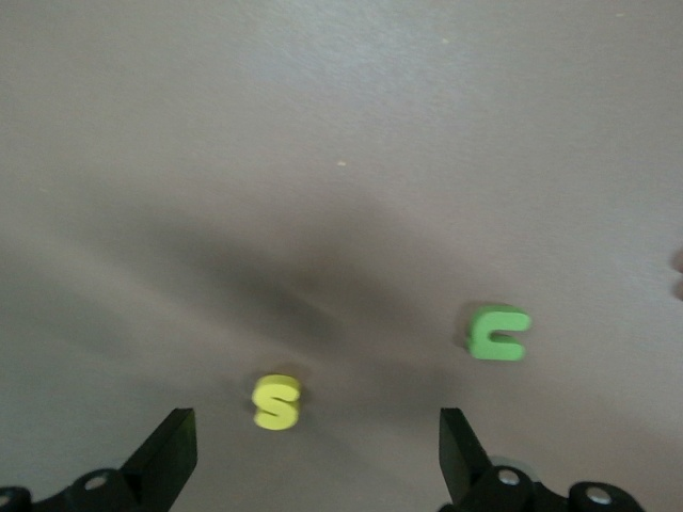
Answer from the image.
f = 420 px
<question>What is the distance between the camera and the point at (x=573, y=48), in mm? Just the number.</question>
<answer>157</answer>
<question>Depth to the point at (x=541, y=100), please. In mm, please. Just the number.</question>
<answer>162</answer>
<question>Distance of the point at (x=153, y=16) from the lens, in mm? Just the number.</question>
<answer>151</answer>
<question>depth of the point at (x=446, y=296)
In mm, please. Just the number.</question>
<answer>183</answer>
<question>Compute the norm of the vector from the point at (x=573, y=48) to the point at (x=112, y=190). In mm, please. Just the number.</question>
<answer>190</answer>
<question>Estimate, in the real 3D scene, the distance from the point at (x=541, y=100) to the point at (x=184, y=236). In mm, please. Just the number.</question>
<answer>155</answer>
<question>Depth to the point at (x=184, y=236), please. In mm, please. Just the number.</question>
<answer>173</answer>
